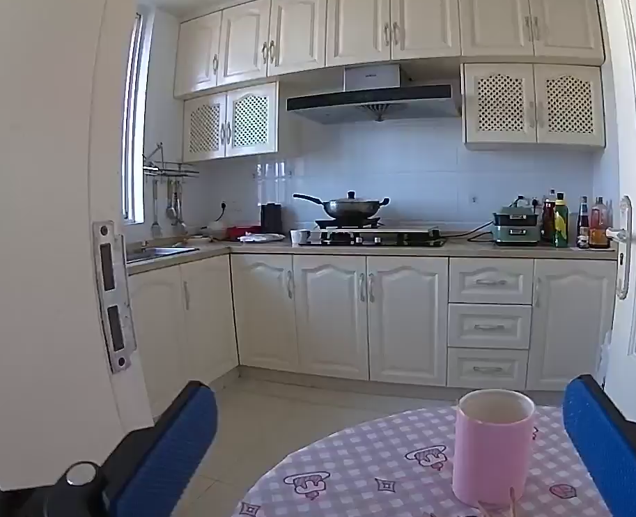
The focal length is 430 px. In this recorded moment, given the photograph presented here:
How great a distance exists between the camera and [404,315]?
2.06 m

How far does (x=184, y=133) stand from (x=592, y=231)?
100.53 inches

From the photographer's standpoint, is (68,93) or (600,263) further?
(600,263)

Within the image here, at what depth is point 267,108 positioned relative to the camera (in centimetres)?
249.4

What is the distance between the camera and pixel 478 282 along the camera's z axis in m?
1.89

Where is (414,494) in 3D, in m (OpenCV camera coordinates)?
(0.095, 0.256, 0.408)

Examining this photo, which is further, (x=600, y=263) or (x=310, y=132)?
(x=310, y=132)

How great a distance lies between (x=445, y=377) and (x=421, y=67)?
164.2cm

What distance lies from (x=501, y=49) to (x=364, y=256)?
1.26m

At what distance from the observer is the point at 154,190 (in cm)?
258.7

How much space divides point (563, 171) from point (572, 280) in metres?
0.76

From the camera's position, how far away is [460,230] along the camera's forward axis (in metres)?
2.40

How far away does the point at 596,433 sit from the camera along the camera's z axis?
0.08 metres

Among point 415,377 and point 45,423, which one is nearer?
point 45,423

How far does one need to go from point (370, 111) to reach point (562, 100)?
1.04 m

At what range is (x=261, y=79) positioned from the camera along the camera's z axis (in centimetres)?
239.8

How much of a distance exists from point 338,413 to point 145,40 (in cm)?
250.5

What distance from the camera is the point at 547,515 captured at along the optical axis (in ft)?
1.08

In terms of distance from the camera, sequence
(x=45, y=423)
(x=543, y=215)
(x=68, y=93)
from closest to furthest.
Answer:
(x=45, y=423), (x=68, y=93), (x=543, y=215)

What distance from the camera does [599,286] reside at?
5.414 ft

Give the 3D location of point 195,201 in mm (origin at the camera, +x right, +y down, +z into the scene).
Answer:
(-866, -390, 2918)

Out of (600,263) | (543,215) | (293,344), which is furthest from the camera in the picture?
(293,344)

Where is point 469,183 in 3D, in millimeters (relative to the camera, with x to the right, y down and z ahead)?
(866, -437, 2347)
